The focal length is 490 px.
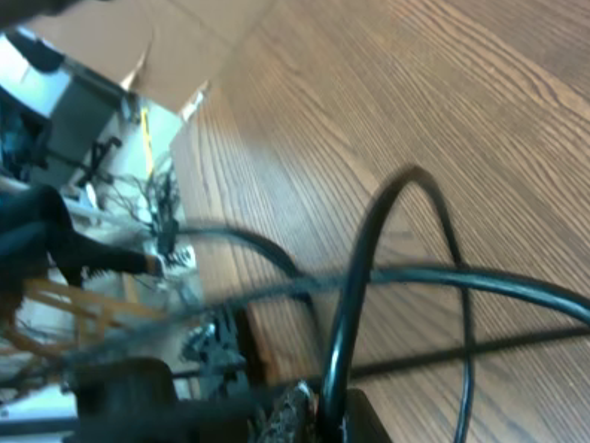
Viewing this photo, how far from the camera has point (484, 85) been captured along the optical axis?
40.0 centimetres

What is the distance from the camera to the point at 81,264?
1912 millimetres

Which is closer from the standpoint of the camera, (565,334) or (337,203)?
(565,334)

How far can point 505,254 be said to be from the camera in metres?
0.334

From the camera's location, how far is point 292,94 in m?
0.617

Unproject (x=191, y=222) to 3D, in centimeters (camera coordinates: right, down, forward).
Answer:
(-14.3, 0.3, 69.5)

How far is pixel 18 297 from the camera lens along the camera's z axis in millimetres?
1734

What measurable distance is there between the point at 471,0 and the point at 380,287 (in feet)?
0.923

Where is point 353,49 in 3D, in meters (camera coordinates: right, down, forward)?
(0.069, -0.196, 0.555)

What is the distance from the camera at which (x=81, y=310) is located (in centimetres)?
199.6

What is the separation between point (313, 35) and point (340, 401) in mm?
612

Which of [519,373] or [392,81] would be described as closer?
[519,373]

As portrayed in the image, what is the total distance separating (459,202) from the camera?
0.377m

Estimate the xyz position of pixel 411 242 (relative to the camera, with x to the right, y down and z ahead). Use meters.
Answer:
(0.099, 0.018, 0.399)

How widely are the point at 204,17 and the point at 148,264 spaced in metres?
1.490

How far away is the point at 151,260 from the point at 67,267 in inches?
12.37

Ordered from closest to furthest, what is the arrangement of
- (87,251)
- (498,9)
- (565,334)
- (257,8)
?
(565,334) < (498,9) < (257,8) < (87,251)

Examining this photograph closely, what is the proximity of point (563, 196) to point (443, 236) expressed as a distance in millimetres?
95

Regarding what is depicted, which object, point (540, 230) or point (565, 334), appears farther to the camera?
point (540, 230)

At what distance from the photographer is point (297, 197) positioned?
1.761ft

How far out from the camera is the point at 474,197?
369mm

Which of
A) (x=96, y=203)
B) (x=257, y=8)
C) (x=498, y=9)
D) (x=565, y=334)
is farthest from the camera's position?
(x=96, y=203)

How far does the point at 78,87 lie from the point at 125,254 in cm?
229.2
